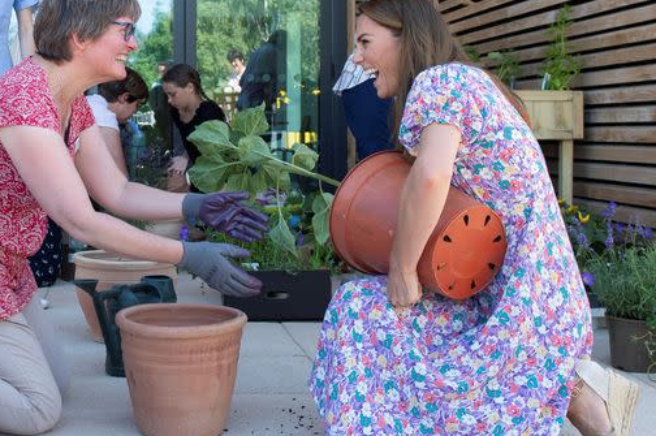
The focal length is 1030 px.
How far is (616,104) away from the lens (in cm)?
467

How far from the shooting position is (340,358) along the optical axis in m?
2.43

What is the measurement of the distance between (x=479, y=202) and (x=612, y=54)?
252cm

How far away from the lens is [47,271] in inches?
193

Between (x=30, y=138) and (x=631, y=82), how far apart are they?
9.67ft

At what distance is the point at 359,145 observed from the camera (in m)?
4.61

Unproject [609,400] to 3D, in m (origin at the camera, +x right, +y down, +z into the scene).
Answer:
(0.64, 0.42, 2.42)

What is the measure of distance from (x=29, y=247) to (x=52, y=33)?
0.57m

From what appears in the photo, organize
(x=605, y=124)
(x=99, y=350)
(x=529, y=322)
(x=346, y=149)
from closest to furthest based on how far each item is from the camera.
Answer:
(x=529, y=322)
(x=99, y=350)
(x=605, y=124)
(x=346, y=149)

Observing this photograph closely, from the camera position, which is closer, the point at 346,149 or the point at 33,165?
the point at 33,165

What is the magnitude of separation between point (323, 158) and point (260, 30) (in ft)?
3.09

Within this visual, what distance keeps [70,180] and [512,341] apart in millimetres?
1090

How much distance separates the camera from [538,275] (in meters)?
2.37

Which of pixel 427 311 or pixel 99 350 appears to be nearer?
pixel 427 311

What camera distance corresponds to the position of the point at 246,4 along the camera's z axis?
672cm

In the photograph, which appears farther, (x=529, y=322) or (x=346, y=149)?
(x=346, y=149)

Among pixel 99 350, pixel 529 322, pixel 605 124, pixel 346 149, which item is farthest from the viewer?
pixel 346 149

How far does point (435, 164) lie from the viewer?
226 cm

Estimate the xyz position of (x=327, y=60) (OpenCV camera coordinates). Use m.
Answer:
(0.00, -1.04, 6.77)

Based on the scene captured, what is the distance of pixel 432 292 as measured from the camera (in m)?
2.48

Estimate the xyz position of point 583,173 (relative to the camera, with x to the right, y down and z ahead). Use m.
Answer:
(1.23, -0.22, 5.04)

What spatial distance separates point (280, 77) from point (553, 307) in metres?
4.67

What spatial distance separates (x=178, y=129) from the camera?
20.6ft
